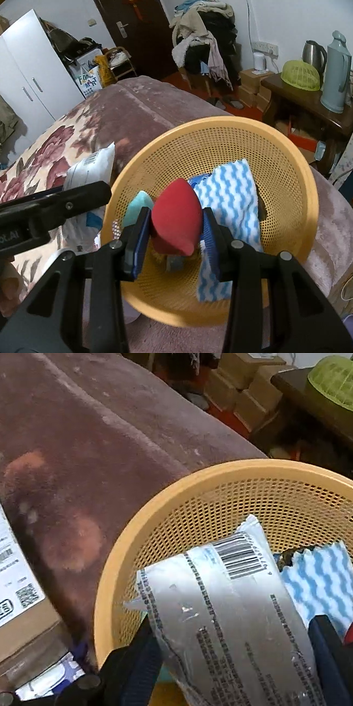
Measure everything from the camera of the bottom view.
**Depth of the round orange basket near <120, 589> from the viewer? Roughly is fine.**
About 21 cm

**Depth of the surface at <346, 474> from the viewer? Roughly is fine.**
About 101 cm

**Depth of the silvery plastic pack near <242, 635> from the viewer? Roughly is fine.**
About 10 cm

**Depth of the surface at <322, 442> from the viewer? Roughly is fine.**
About 111 cm

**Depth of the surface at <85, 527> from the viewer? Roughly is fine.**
About 33 cm

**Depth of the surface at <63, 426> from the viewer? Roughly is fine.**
About 41 cm

